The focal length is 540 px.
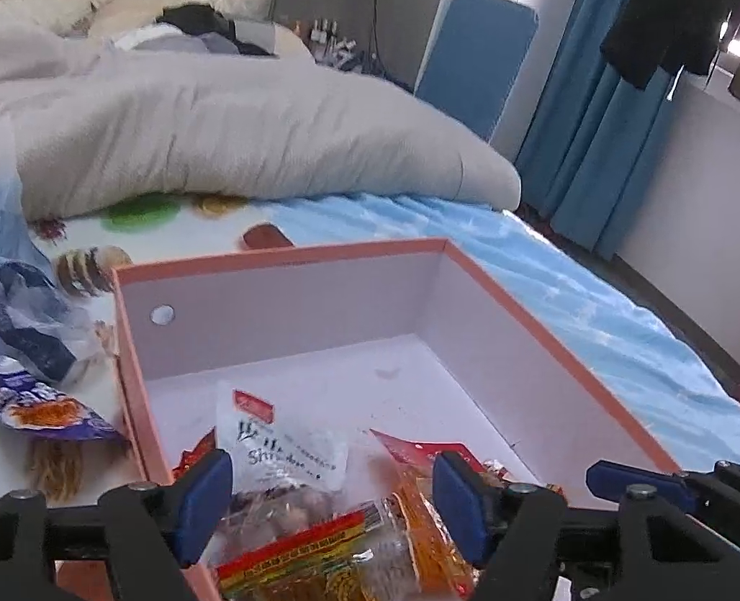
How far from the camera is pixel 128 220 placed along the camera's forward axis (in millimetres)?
613

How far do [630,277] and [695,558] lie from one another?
238.9 centimetres

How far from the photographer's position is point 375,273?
0.488m

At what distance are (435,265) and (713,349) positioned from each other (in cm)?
198.4

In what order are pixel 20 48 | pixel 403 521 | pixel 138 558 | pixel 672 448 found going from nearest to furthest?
pixel 138 558 → pixel 403 521 → pixel 672 448 → pixel 20 48

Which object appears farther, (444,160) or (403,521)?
(444,160)

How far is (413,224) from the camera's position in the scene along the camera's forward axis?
30.05 inches

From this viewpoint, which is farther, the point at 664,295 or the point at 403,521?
the point at 664,295

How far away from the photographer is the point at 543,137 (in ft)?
7.421

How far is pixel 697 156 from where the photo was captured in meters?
1.837

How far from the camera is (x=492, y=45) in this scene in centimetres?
155.4

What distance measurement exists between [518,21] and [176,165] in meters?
1.296

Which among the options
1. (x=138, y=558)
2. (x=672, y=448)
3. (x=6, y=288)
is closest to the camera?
(x=138, y=558)

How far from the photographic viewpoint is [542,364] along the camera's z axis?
424 mm

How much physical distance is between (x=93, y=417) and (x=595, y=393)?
1.228 feet

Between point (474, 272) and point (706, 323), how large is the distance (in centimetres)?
198.3

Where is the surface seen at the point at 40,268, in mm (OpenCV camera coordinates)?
(-315, -36, 449)

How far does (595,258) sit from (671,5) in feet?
4.528

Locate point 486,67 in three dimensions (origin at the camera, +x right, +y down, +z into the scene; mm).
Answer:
(380, -747, 1587)

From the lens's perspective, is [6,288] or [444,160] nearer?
[6,288]

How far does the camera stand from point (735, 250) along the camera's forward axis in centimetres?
178.9

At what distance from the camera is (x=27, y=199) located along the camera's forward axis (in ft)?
1.713

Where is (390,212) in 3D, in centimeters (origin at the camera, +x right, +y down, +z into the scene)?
(3.0, -12.7, 77.2)
